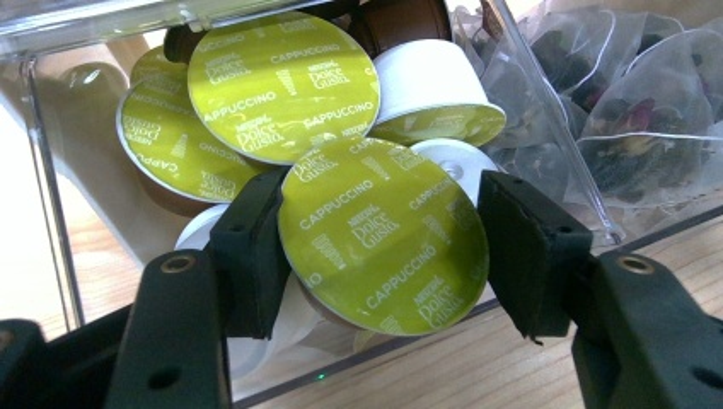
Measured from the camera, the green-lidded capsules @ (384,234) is 7.7 centimetres away.
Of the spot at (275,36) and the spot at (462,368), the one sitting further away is the spot at (462,368).
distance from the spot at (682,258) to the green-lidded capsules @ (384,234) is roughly 18.0 centimetres
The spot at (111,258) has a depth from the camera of 19.6 centimetres.
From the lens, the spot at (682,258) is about 17.5 centimetres away.
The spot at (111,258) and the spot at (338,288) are 18.1 centimetres apart.
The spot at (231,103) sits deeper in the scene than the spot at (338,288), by 2.7 centimetres.
